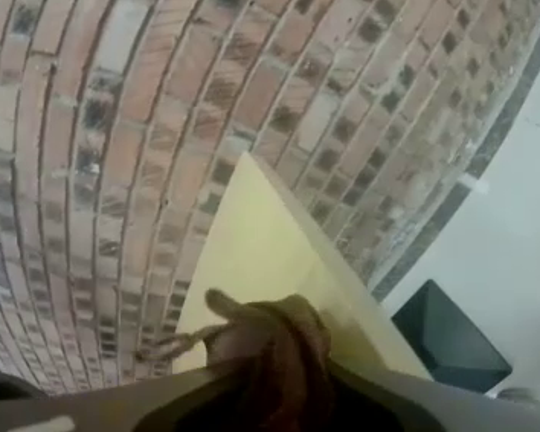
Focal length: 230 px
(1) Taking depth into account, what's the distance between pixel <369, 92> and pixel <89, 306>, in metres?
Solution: Roughly 0.831 m in a straight line.
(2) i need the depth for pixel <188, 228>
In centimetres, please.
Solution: That's 47.7 cm.
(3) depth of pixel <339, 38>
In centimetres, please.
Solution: About 35.7 cm from the camera.
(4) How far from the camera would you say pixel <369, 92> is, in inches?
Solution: The depth is 16.5 in.
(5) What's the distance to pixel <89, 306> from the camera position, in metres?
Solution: 0.500 m or so.
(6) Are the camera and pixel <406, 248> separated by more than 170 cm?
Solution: no
